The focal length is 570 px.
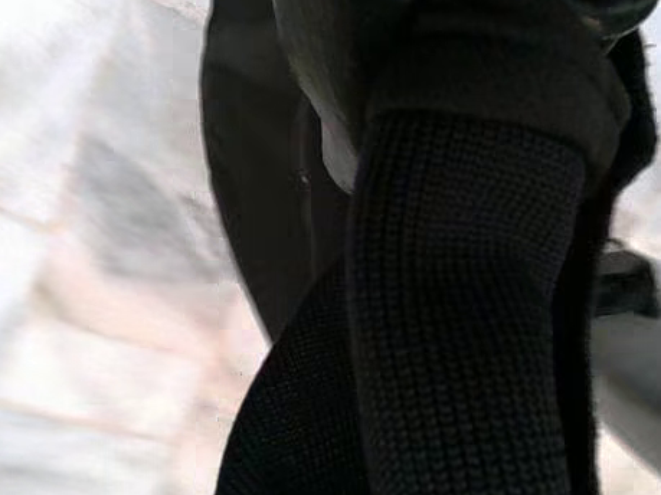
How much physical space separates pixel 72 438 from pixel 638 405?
804mm

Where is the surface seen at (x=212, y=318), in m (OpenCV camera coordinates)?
(-0.157, 0.096, 0.787)

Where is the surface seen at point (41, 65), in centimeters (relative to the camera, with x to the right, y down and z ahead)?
(-33.0, -20.9, 68.5)

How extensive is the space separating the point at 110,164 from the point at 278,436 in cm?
70.2

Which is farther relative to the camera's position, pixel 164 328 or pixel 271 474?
pixel 164 328

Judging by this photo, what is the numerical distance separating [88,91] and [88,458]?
516 mm

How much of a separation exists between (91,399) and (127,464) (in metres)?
0.115

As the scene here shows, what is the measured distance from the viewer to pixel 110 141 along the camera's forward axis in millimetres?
712

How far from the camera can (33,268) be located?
0.757 metres

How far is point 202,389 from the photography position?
0.821m

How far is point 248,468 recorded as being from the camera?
0.260 feet

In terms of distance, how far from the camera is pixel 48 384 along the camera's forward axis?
0.818 meters

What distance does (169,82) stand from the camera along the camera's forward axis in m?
0.694

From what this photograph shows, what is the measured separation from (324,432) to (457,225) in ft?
0.111

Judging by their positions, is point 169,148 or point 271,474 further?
point 169,148

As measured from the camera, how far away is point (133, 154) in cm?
71.6

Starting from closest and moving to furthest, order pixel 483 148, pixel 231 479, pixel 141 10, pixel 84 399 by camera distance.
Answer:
pixel 483 148
pixel 231 479
pixel 141 10
pixel 84 399

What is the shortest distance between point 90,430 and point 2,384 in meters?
0.131

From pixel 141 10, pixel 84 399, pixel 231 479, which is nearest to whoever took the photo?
pixel 231 479

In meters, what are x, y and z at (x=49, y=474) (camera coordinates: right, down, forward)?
(-0.403, 0.327, 0.861)

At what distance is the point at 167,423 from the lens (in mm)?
838

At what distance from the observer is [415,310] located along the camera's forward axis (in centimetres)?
5.8

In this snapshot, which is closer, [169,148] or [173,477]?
[169,148]
